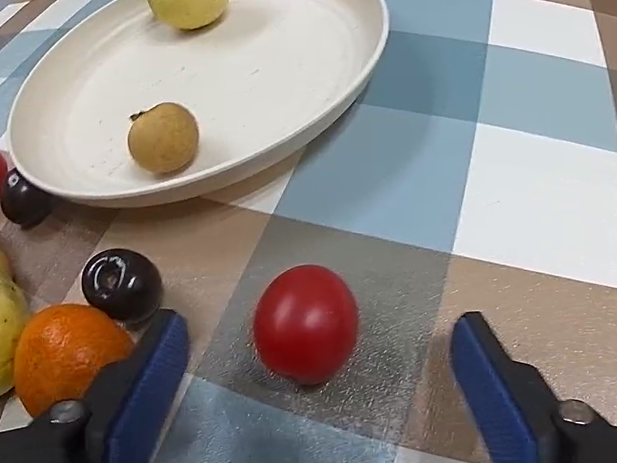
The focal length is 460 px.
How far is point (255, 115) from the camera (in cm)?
19.7
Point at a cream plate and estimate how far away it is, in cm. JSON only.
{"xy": [265, 78], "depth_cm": 21.2}
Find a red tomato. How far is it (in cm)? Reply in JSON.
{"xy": [306, 315], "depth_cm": 11.2}
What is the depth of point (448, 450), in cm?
10.9
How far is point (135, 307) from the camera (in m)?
0.130
